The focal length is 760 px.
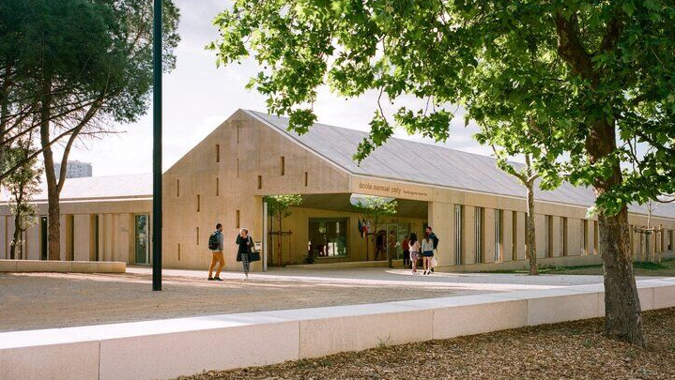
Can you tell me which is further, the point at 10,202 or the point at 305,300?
the point at 10,202

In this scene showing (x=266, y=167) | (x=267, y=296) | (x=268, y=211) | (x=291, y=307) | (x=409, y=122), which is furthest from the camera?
(x=268, y=211)

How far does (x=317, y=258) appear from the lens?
4291 cm

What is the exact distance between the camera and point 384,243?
45.1 metres

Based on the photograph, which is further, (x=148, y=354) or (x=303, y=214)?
(x=303, y=214)

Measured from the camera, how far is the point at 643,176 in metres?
9.12

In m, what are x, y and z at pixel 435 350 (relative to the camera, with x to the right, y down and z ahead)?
(1.13, 1.86, 8.76)

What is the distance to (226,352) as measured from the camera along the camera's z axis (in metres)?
7.03

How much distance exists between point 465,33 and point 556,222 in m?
36.5

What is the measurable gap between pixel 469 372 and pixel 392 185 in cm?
2290

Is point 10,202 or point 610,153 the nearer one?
point 610,153

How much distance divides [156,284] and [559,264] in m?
29.6

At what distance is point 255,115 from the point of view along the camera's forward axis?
32.7m

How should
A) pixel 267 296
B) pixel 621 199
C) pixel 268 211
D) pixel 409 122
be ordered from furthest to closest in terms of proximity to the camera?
pixel 268 211, pixel 267 296, pixel 409 122, pixel 621 199

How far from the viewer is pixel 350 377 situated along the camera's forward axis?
7239 mm

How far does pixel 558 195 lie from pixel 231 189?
72.6ft

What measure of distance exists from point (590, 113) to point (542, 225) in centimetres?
3460

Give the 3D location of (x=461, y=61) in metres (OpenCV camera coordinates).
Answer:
(1.70, -1.77, 10.46)

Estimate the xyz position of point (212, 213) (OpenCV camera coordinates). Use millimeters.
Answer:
(-5531, 1041, 33724)

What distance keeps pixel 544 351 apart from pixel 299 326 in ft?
11.1

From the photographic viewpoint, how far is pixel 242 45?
10078 millimetres

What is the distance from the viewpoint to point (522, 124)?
10.7m

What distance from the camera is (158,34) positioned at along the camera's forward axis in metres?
18.9
